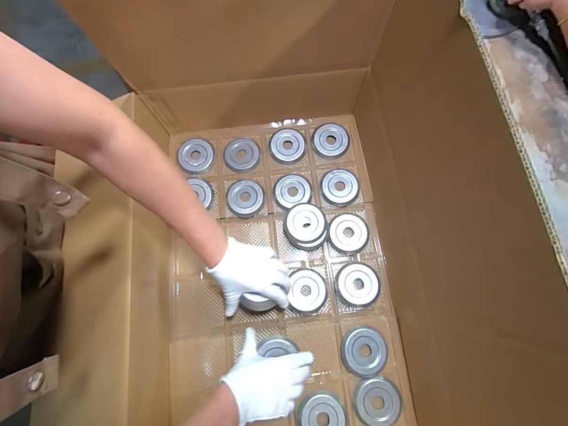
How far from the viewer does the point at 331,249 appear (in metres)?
0.567

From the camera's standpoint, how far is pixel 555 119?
2.257 ft

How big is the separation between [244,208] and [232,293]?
0.190m

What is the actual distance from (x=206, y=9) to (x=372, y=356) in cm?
62.5

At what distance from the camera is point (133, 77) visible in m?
0.492

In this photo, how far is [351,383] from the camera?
0.507 metres

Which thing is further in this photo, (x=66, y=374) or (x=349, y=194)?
(x=349, y=194)

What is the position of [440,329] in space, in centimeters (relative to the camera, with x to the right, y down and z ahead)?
(25.8, 19.2, 45.6)

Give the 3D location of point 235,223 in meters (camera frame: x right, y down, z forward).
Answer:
(-0.104, 0.022, 0.594)

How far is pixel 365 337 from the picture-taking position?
517 millimetres

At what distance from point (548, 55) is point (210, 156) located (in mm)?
944

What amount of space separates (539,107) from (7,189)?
3.371 ft

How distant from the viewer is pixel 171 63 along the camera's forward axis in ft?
1.553

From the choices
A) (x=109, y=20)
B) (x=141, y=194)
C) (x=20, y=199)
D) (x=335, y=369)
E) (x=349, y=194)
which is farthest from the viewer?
(x=349, y=194)

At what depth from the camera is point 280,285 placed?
47.1 cm

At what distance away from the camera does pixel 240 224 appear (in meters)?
0.590

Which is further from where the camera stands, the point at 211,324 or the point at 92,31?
the point at 211,324

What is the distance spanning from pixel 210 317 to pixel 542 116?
3.051 ft

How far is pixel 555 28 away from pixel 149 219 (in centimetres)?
104.4

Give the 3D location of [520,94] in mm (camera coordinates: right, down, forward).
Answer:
(622, -312, 728)

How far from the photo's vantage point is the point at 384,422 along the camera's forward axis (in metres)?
0.491

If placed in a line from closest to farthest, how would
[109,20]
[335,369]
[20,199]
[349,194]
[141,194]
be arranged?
[20,199], [141,194], [109,20], [335,369], [349,194]
